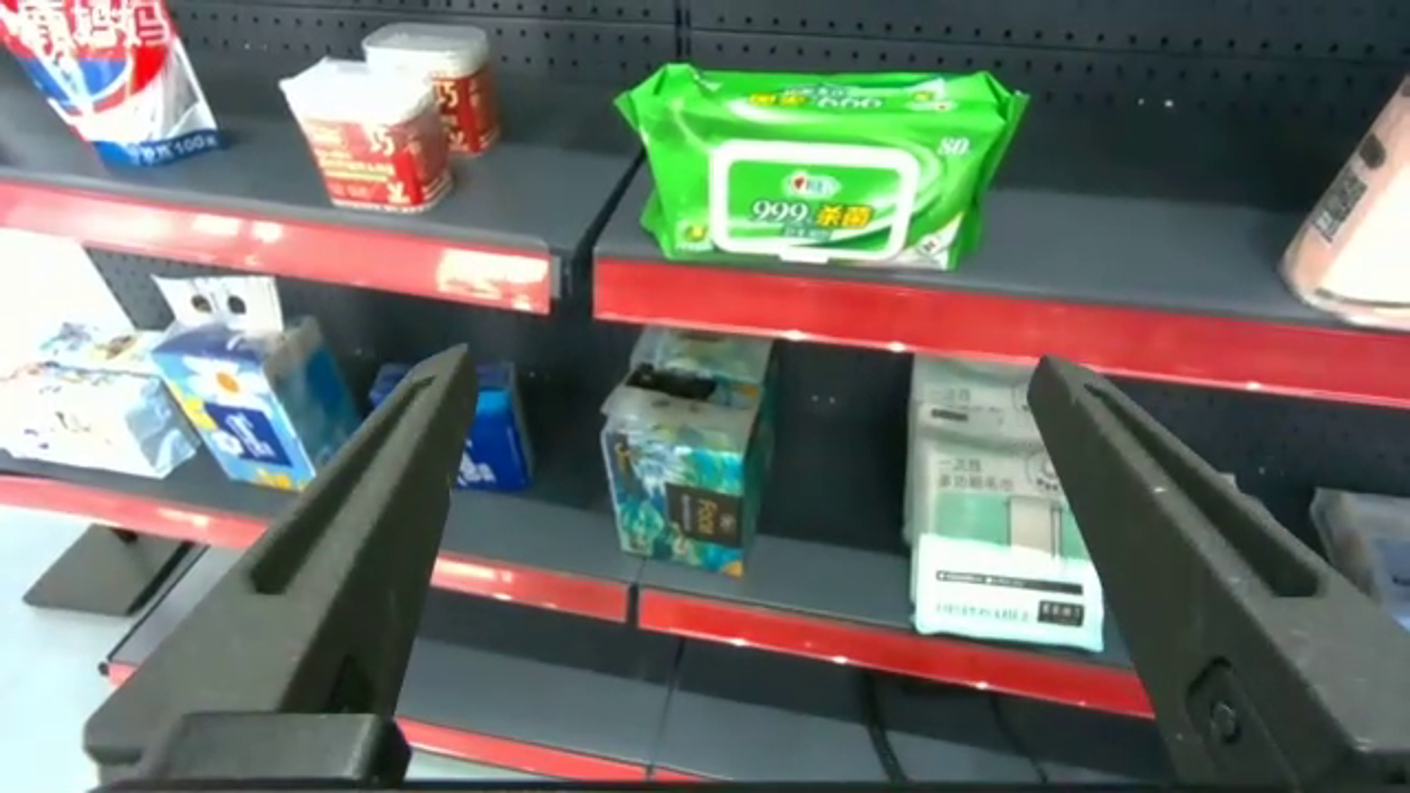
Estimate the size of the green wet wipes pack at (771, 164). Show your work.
Real size ≈ 19.6 cm
Edges: (651, 161), (994, 171)
Size in the image = √((994 - 651)² + (171 - 161)²) = 343 px
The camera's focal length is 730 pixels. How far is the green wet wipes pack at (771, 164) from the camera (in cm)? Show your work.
Depth = focal length × real size / size in the image = 730 × 19.6 / 343 = 41.7 cm
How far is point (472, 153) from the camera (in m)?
0.560
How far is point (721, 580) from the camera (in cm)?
73.2
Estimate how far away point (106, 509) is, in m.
0.791
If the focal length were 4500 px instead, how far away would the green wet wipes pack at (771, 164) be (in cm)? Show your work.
Depth = focal length × real size / size in the image = 4500 × 19.6 / 343 = 257.1 cm
